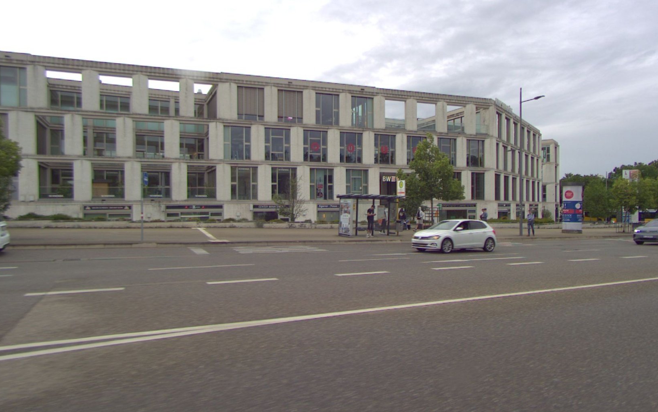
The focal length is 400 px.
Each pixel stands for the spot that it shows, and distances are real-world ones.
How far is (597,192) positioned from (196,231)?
56.6 meters

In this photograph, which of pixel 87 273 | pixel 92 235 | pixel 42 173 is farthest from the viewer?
pixel 42 173

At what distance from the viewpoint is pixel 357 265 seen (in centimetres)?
1131

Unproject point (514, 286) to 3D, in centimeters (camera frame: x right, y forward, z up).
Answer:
(351, 772, -148)

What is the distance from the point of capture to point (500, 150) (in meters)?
54.7

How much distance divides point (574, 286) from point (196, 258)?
10341 millimetres

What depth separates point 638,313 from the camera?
19.9 feet

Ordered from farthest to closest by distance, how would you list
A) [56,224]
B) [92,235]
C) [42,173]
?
1. [42,173]
2. [56,224]
3. [92,235]

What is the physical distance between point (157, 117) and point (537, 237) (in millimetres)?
33770

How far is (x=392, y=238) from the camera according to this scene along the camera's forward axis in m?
22.6

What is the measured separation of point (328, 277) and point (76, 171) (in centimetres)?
3514

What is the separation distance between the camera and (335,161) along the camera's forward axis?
43955mm

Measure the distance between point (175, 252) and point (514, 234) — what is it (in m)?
22.5

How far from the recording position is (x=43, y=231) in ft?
62.1

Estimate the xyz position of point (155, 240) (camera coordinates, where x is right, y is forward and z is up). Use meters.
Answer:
(-7.44, 16.65, -1.42)

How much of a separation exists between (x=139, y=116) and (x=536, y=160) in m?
66.6

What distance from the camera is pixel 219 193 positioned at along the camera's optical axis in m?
39.5

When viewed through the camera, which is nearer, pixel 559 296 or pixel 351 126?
pixel 559 296

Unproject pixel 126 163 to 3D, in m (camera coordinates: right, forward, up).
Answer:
(-19.01, 36.45, 3.82)

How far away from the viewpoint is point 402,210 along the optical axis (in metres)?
31.3

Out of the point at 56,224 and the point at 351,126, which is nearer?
the point at 56,224

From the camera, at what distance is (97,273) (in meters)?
9.26

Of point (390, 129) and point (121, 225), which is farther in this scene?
point (390, 129)
